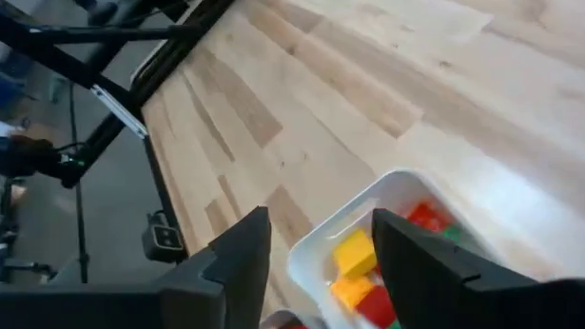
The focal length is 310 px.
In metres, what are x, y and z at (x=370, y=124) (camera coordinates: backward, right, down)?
(-0.379, 0.096, -0.050)

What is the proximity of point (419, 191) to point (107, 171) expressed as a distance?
263.4cm

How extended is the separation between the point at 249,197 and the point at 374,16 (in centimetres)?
31.8

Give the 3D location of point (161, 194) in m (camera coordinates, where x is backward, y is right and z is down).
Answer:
(-0.562, -0.238, 0.054)

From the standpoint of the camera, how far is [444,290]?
64mm

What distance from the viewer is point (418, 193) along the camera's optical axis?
267 mm

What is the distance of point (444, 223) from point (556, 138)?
0.419 ft

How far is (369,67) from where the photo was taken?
0.416 m

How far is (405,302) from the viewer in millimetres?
81

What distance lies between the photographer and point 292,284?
0.351m

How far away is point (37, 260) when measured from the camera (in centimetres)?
248.5

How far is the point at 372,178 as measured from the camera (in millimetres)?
350

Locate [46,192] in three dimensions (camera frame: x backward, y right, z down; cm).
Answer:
(-297.2, -238.2, 27.1)

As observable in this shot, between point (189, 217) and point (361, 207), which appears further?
point (189, 217)

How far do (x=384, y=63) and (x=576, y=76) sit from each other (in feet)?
0.640

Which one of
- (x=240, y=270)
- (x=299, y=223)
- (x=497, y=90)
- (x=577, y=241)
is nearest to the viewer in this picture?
(x=240, y=270)

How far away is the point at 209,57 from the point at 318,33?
10.83 inches

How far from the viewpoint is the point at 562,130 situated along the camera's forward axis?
268 mm

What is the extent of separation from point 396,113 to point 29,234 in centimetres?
356.4

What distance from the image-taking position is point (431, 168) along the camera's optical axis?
12.53 inches

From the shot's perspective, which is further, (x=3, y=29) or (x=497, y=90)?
(x=3, y=29)

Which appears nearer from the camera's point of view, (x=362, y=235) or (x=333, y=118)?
(x=362, y=235)

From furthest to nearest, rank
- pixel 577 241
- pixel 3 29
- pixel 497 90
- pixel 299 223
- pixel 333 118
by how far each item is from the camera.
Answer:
pixel 3 29 > pixel 333 118 > pixel 299 223 > pixel 497 90 > pixel 577 241
